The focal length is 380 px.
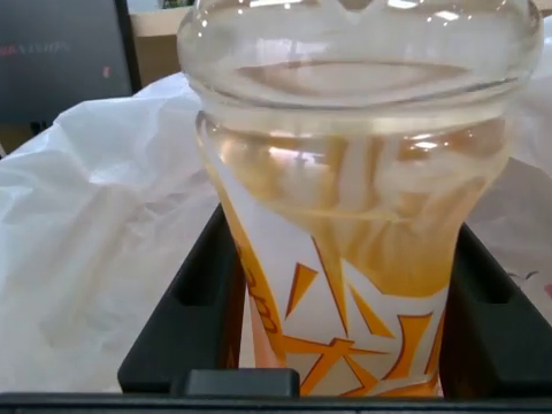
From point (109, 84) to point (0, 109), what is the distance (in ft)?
0.369

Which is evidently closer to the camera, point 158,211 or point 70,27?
point 158,211

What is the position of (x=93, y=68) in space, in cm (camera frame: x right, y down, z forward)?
(-14.7, -11.2, 31.3)

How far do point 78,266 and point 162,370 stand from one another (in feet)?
0.269

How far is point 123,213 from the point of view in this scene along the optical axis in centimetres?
14.6

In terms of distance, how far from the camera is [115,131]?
0.136 m

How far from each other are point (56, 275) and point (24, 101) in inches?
11.09

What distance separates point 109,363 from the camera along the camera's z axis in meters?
0.145

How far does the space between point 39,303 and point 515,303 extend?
0.131 meters

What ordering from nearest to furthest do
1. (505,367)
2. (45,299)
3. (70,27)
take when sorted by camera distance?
(505,367), (45,299), (70,27)

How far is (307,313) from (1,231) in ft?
0.303

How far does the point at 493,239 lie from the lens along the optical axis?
236mm

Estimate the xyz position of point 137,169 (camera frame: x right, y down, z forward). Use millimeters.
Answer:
(-51, -14, 144)

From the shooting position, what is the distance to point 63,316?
128 mm

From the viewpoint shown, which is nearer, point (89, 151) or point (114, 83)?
point (89, 151)

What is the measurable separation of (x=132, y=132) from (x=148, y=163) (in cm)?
1.3

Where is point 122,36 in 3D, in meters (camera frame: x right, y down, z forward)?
(-0.121, -0.135, 0.304)

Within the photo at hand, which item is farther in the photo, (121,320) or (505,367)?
(121,320)

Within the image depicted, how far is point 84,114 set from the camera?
0.430 ft

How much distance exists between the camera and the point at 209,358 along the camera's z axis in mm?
69

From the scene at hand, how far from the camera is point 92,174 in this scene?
133 mm

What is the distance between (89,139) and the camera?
0.432ft

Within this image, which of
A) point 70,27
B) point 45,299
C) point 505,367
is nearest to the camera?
point 505,367
